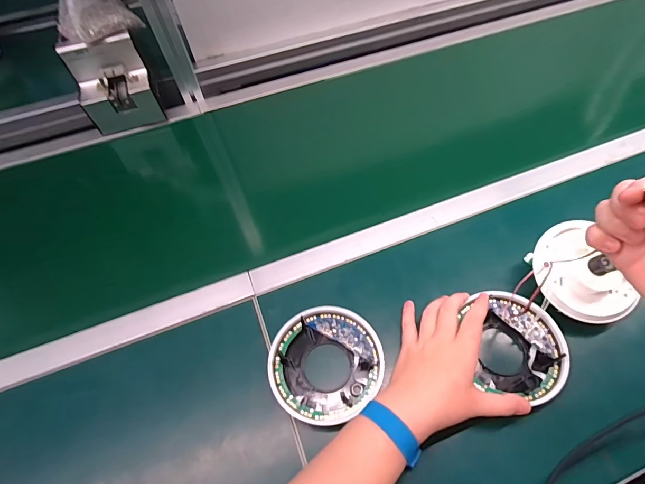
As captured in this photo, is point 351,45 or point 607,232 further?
point 351,45

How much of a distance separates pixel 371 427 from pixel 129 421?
1.159ft

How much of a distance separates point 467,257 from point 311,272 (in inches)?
8.85

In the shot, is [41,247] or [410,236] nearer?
[410,236]

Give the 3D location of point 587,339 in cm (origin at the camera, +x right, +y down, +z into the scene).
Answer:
(32.2, 11.8, 43.0)

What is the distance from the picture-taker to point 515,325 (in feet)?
1.434

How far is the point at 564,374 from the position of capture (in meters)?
0.397

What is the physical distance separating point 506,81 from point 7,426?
2.203 metres

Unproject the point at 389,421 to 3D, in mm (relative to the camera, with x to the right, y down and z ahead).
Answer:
(65, 174, 349)

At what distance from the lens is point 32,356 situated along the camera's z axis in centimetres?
81.6

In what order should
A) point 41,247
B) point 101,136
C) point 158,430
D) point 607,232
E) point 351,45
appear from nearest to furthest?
point 607,232
point 158,430
point 101,136
point 41,247
point 351,45

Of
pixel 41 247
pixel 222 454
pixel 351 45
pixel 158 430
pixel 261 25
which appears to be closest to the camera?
pixel 222 454

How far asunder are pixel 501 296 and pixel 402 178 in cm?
166.1

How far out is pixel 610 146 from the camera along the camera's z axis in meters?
0.602

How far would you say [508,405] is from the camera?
0.372 m

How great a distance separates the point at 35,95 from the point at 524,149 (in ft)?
7.060

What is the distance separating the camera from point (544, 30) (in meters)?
1.586

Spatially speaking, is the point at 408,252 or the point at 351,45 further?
the point at 351,45

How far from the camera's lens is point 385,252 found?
53.6 centimetres

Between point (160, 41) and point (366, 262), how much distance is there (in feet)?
1.747

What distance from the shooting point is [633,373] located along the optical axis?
1.329 feet

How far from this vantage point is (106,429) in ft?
1.608

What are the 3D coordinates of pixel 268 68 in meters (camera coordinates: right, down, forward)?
(-0.134, -0.438, 0.925)
